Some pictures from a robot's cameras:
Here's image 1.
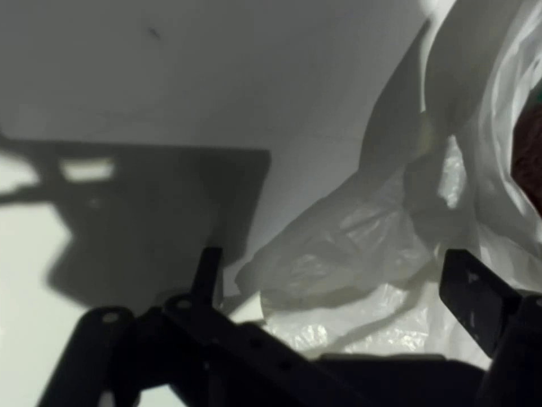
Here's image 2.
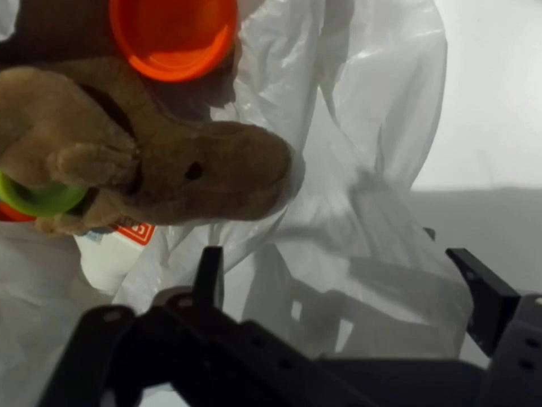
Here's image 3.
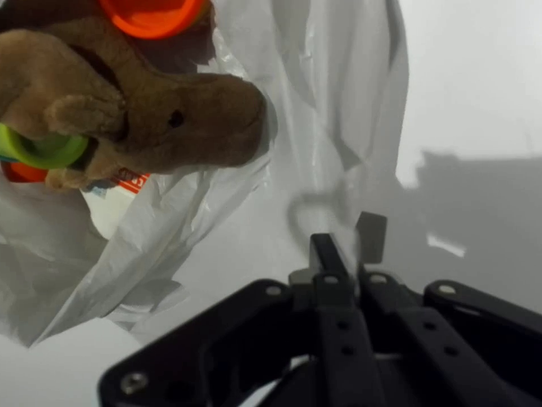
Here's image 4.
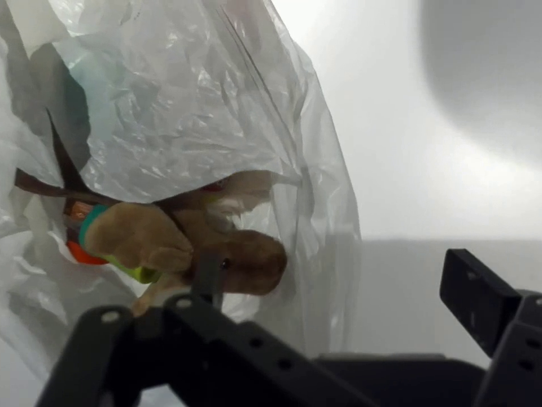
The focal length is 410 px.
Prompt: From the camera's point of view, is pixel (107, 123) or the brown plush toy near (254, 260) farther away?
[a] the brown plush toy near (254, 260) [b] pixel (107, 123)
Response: [a] the brown plush toy near (254, 260)

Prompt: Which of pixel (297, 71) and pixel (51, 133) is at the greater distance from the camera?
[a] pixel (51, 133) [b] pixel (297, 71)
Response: [b] pixel (297, 71)

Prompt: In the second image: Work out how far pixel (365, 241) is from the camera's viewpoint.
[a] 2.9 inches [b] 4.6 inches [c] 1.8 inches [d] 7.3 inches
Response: [d] 7.3 inches

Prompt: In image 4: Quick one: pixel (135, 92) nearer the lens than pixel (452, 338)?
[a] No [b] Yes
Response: [b] Yes

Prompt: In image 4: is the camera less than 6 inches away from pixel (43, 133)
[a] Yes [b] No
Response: [b] No

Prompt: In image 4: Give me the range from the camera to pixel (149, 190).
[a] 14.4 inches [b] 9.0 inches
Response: [b] 9.0 inches

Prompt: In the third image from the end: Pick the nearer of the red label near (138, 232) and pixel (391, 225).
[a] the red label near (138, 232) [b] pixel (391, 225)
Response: [b] pixel (391, 225)

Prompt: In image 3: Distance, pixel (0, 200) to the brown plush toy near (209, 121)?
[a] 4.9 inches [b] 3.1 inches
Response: [a] 4.9 inches

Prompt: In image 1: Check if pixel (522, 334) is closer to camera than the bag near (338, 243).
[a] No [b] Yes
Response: [b] Yes

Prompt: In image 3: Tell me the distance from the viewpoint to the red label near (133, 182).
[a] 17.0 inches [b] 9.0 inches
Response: [b] 9.0 inches

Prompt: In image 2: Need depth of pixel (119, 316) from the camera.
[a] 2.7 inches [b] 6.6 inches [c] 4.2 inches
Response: [c] 4.2 inches

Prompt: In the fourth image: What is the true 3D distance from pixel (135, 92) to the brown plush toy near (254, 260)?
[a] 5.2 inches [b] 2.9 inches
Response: [a] 5.2 inches

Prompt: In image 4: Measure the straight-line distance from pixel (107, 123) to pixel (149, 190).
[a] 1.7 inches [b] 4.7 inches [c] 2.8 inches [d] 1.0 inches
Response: [a] 1.7 inches

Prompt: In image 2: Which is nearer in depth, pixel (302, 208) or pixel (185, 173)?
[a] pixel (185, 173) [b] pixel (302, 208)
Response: [a] pixel (185, 173)

